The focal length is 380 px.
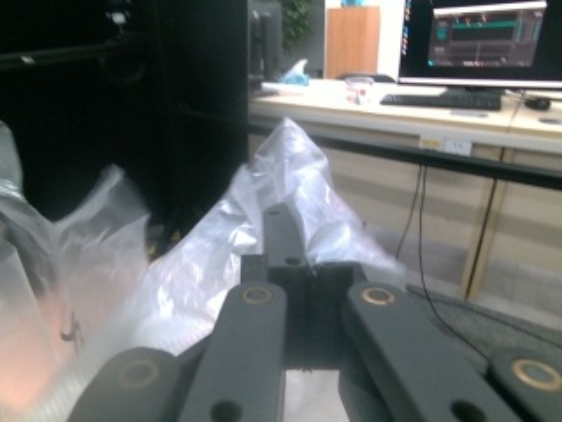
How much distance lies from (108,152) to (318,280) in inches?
60.87

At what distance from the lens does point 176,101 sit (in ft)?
4.997

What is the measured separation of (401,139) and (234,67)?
0.675 m

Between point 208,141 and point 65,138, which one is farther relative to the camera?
point 208,141

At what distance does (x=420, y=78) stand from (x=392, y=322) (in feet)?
6.018

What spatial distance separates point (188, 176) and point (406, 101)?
3.065 feet

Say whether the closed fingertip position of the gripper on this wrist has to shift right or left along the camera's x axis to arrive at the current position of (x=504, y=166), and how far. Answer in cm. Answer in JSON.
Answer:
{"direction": "right", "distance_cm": 53.6}

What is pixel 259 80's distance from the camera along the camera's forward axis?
1.887 meters

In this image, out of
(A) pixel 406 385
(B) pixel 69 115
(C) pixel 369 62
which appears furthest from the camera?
(C) pixel 369 62

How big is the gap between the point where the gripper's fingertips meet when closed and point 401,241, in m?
1.773

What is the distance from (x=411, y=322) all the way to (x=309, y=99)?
68.40 inches

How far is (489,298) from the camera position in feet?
5.243

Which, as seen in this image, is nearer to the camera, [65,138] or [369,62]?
[65,138]

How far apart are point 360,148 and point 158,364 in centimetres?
112.7

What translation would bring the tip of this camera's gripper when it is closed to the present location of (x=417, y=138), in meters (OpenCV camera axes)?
(0.490, -0.273, 1.301)

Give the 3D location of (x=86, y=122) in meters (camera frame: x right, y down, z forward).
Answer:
(-0.710, -0.325, 1.350)

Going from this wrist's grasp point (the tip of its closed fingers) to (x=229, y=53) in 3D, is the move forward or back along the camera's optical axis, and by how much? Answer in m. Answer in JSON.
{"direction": "forward", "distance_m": 1.265}

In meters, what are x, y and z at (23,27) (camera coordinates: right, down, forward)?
(-0.808, -0.577, 1.142)

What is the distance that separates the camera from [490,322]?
1.507 m

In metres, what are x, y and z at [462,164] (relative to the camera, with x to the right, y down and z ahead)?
(0.462, -0.119, 0.998)

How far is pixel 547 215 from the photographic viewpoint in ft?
4.317

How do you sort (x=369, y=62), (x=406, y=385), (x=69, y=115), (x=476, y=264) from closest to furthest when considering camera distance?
1. (x=406, y=385)
2. (x=69, y=115)
3. (x=476, y=264)
4. (x=369, y=62)

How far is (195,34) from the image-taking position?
1.389m

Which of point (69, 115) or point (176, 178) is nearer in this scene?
point (69, 115)

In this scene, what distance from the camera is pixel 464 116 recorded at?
1.378 m

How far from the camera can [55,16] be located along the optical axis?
1219mm

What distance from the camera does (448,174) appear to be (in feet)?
4.686
